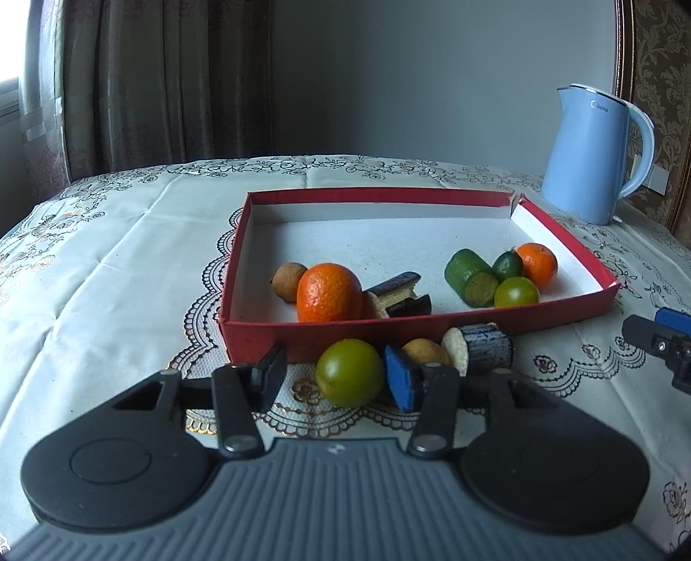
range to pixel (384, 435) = 6 in
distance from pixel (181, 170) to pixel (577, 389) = 23 in
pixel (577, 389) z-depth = 6 in
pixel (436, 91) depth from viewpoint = 36 in
